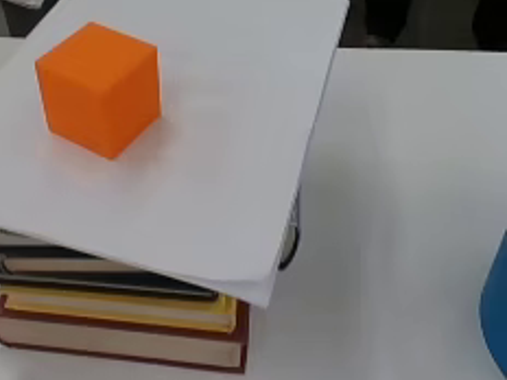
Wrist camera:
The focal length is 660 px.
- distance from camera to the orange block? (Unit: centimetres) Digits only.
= 35.5
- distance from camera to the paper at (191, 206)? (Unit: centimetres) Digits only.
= 34.8
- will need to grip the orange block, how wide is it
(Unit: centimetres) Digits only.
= 8.0
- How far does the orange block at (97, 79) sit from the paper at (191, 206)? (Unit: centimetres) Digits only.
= 8.4
